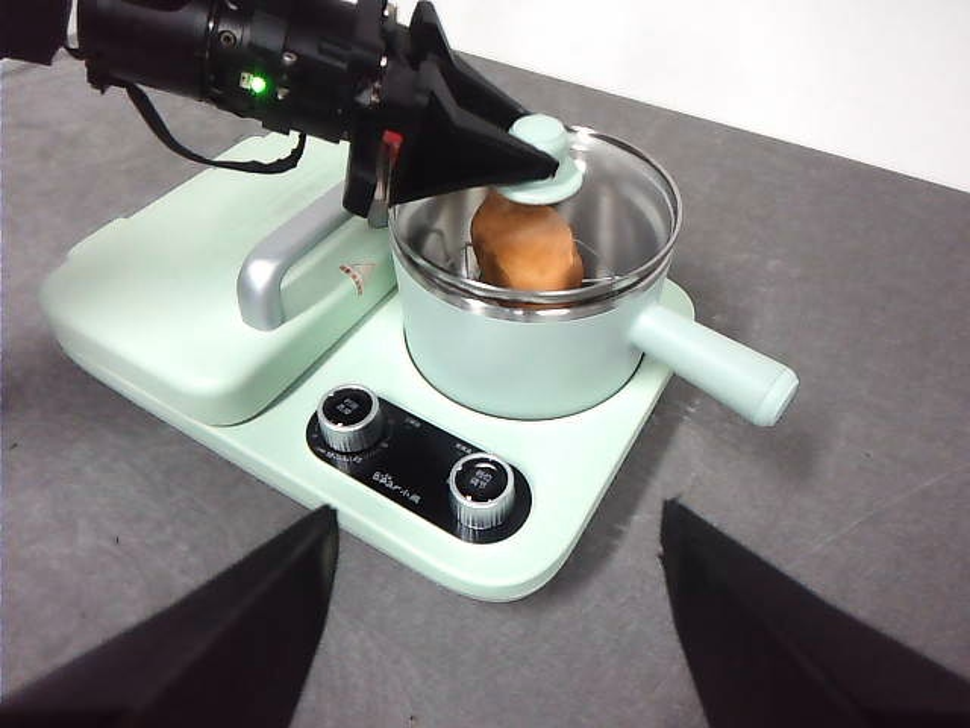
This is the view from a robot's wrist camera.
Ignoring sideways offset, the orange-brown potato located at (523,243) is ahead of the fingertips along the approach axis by 25.2 cm.
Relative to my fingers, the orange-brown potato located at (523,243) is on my right.
